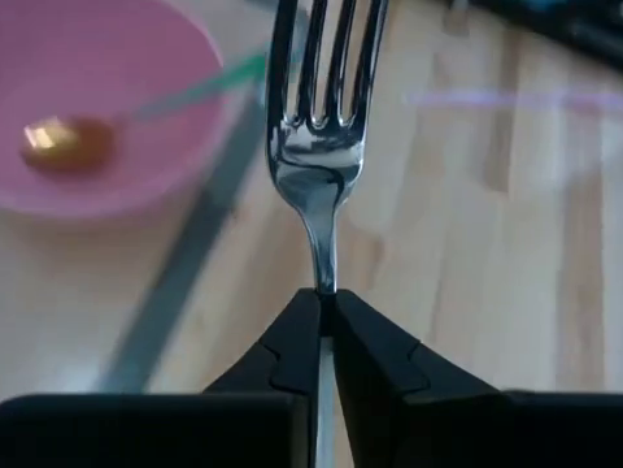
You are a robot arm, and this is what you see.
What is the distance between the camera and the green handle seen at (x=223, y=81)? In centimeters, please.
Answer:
Maybe 22.7 cm.
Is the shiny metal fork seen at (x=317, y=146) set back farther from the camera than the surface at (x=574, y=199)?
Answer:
no
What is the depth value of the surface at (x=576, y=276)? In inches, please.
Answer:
Looks like 13.3 in.
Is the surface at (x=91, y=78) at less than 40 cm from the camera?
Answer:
yes
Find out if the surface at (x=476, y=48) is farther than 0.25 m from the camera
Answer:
yes
